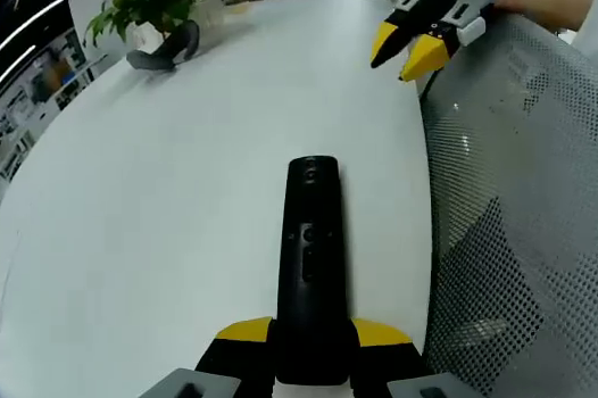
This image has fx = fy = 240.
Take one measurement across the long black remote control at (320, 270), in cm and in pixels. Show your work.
True size ≈ 3.5 cm
Opposite edges: (280, 270), (346, 270)
Size in pixels = 346 - 280 = 66 px
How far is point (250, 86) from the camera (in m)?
0.283
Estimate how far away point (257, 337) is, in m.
0.082
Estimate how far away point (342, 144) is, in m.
0.207
